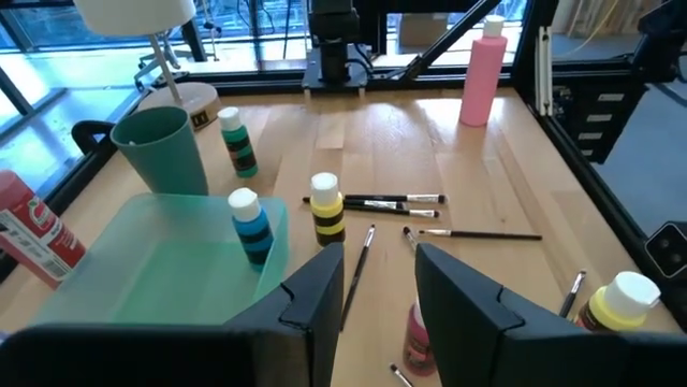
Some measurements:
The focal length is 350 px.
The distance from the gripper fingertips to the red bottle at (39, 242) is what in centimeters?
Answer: 38.8
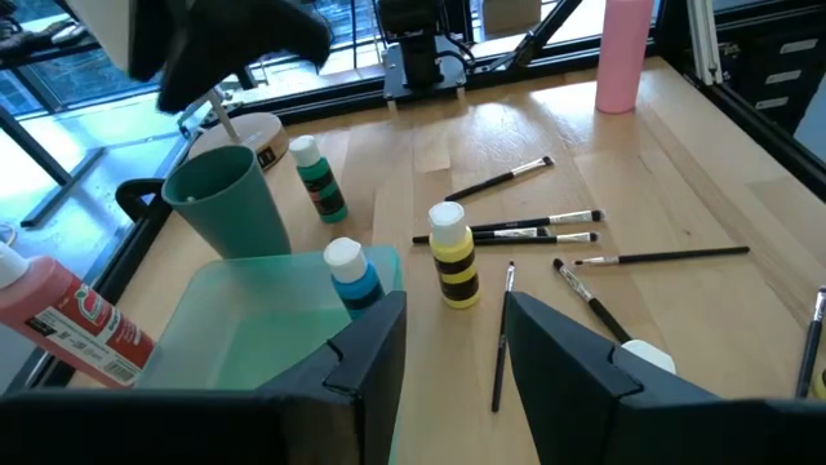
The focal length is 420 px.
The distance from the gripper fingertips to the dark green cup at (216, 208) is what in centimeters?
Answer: 30.4
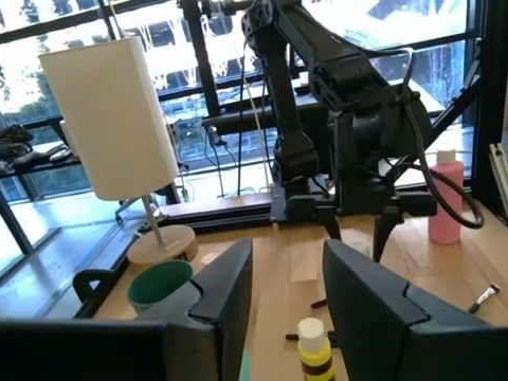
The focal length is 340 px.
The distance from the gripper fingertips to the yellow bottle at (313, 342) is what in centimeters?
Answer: 26.5
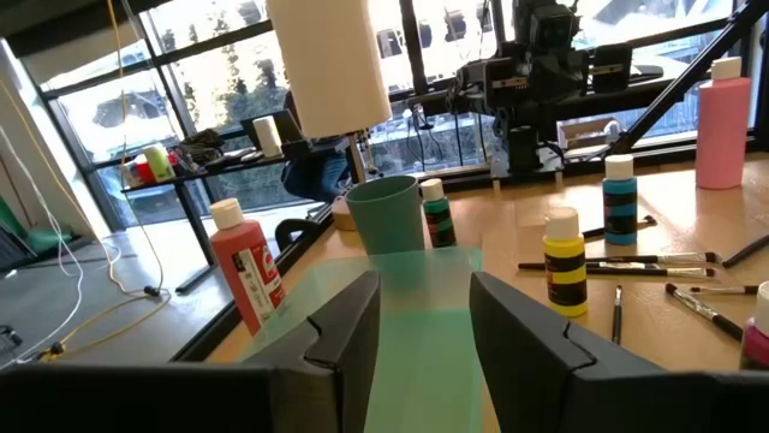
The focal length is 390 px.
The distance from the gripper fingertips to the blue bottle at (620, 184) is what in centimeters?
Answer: 40.2
